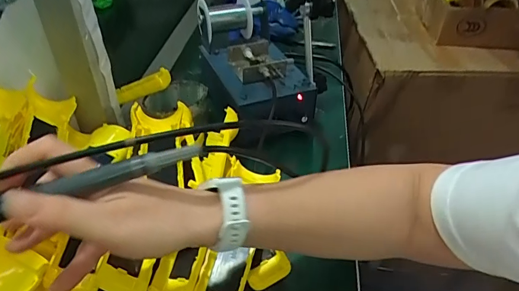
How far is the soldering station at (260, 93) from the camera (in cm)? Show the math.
Edge pixels: (208, 86), (315, 86)
Physical size ≈ 15.2 cm
Size in pixels = 315 - 208 = 107 px
Focal length ≈ 400 px
Distance from the camera = focal length · physical size / size in pixels = 400 · 15.2 / 107 = 56.8 cm
